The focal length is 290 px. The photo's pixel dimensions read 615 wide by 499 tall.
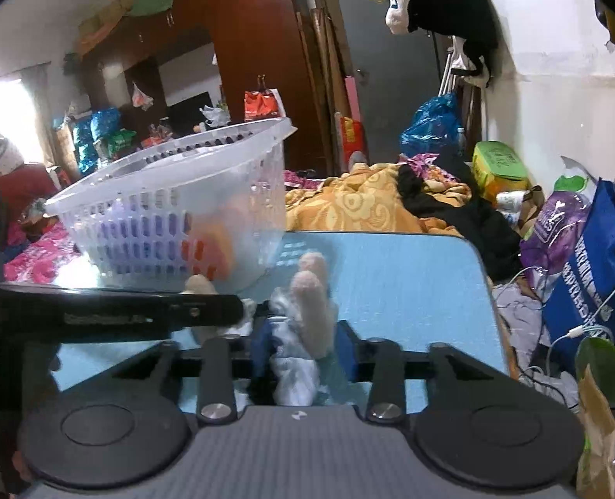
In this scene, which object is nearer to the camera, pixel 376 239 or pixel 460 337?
pixel 460 337

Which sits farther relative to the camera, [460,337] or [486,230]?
[486,230]

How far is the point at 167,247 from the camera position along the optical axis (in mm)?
236

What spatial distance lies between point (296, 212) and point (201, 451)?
2.059ft

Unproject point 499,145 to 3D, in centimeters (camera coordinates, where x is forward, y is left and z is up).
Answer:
(88.6, -74.3, 40.9)

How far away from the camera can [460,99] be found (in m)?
1.245

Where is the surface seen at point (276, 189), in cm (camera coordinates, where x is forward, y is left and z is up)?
(28.5, 3.0, 6.0)

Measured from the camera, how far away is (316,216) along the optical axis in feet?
2.085

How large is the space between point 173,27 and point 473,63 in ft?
8.023

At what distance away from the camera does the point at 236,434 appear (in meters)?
0.048

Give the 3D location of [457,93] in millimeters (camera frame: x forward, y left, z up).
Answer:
(1251, -816, 854)

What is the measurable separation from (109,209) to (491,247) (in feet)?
2.601

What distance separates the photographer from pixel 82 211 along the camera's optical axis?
0.761 ft

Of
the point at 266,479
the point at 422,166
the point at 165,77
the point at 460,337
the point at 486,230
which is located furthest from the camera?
the point at 165,77

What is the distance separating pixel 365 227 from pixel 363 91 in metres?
2.008

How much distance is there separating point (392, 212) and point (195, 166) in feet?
1.820

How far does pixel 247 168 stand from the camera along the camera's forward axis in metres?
0.210

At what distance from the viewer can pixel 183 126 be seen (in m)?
2.538

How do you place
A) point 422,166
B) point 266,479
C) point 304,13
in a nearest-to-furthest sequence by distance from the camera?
point 266,479 < point 422,166 < point 304,13

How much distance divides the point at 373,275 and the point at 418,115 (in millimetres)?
1479

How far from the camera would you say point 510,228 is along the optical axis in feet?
2.262

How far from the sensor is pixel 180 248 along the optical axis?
9.16 inches

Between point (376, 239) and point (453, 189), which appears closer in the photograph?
point (376, 239)
